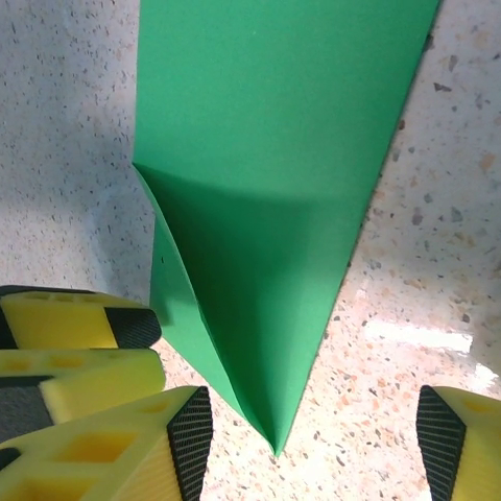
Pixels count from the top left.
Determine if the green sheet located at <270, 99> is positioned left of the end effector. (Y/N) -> Y
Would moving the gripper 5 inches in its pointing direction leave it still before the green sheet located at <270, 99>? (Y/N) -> N
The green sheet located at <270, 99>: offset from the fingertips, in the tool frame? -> left: 0.5 inches, up: 2.4 inches and forward: 2.3 inches
